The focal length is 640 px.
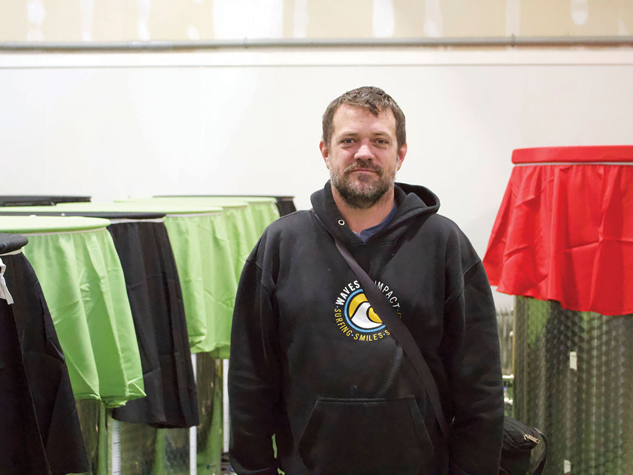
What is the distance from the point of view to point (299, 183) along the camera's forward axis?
396 cm

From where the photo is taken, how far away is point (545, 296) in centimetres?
222

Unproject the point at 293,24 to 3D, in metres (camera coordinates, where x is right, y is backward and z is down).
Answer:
(-0.14, -3.88, -1.29)

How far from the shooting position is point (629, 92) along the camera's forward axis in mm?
3669

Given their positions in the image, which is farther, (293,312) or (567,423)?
(567,423)

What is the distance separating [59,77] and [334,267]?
3.34 meters

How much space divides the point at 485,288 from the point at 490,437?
1.02 ft

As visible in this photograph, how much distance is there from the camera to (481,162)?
12.4ft

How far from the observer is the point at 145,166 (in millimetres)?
4034

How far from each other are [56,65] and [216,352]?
2.49m

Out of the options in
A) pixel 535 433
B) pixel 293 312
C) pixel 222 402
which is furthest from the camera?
pixel 222 402

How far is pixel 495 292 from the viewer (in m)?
3.67

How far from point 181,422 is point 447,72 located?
264 centimetres

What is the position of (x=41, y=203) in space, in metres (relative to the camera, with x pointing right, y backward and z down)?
(-1.26, -2.93, -0.16)

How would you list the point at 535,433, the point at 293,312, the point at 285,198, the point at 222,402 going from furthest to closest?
the point at 285,198 → the point at 222,402 → the point at 535,433 → the point at 293,312

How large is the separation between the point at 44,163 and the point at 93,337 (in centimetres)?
283

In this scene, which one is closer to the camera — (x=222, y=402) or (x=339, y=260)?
(x=339, y=260)

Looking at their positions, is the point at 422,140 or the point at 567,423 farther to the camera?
the point at 422,140

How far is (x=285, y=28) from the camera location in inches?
153

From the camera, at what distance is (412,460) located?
1.29 metres

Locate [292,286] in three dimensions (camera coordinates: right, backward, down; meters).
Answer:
(-0.05, -1.35, 0.10)

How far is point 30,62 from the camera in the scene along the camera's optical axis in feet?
13.3

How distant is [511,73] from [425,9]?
2.07 feet
